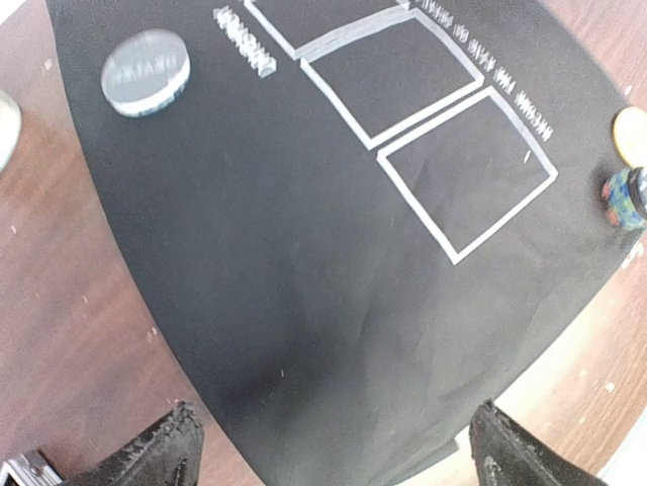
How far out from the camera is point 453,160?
17.9 cm

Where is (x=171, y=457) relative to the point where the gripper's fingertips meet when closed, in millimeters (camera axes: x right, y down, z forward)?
(-45, 3, -19)

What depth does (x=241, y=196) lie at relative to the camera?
0.170 meters

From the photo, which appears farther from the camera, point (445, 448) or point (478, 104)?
point (478, 104)

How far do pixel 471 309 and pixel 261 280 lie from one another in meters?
0.109

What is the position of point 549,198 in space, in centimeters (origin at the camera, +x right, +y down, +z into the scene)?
(13.3, -3.3, 17.9)

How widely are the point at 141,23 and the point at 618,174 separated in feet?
1.160

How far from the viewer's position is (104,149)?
17.1 centimetres

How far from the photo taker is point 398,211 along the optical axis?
0.567ft

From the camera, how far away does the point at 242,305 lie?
0.162 m

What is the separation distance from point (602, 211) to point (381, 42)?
0.185 m

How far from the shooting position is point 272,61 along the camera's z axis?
18.4 centimetres

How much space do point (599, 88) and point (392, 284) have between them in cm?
23.9

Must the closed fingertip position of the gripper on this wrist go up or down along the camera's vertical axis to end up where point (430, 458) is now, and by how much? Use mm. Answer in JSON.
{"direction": "down", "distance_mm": 56}

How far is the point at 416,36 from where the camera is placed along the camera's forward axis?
0.191m

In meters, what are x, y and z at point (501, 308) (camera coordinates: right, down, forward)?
(0.091, 0.030, 0.167)

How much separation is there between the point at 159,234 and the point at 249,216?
51 millimetres

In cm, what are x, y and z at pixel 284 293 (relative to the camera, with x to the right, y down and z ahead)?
(-2.4, 1.9, 16.4)

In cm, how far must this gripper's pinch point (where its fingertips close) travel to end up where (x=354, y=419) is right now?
6.8

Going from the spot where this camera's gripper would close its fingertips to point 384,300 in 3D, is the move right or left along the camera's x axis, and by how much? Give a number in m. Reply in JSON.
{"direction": "right", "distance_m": 0.024}

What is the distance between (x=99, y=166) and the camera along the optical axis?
0.170 m

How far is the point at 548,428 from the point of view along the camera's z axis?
0.533ft

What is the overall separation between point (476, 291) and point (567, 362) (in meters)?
0.084

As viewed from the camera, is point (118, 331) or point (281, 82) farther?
point (281, 82)

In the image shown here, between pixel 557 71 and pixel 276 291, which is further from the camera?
pixel 557 71
